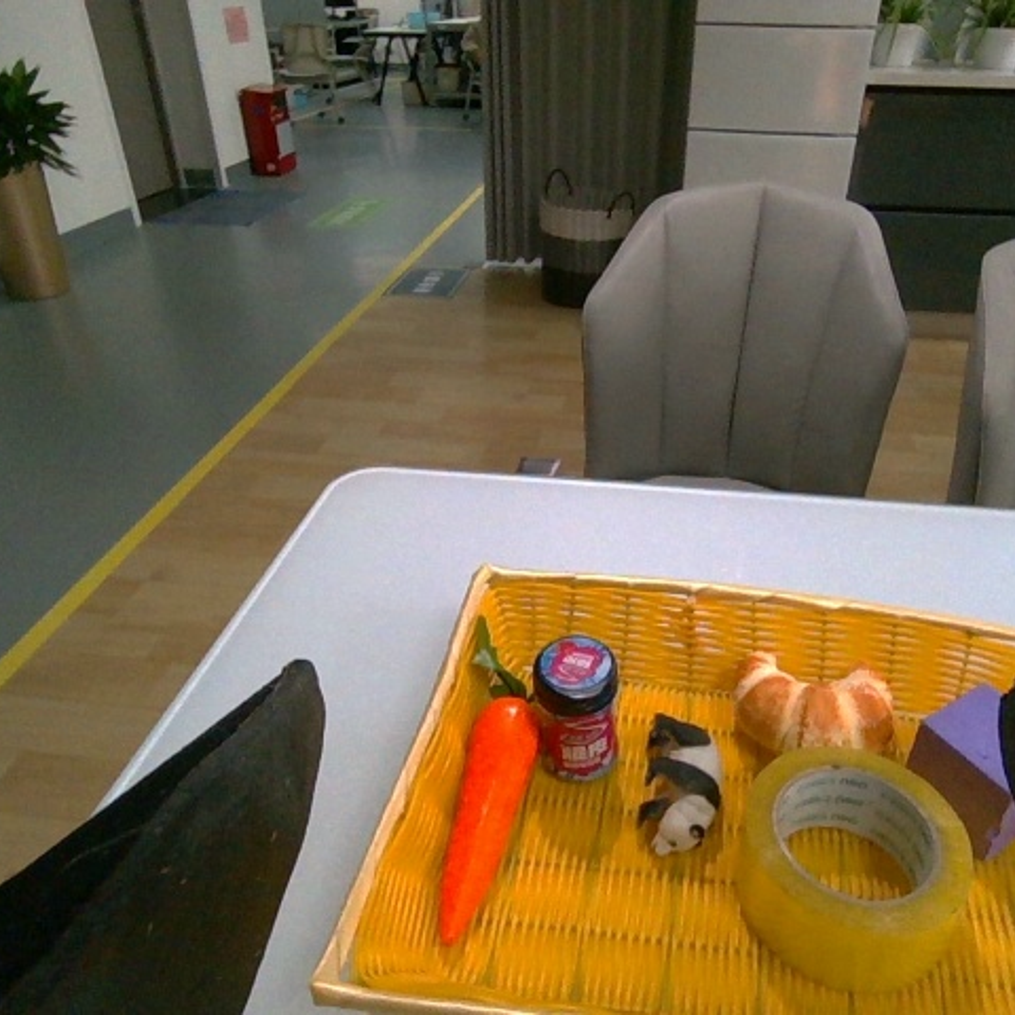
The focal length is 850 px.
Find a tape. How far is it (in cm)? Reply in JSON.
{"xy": [840, 944], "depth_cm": 37.9}
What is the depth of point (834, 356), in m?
1.02
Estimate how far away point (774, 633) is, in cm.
55.5
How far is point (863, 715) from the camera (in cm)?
48.9
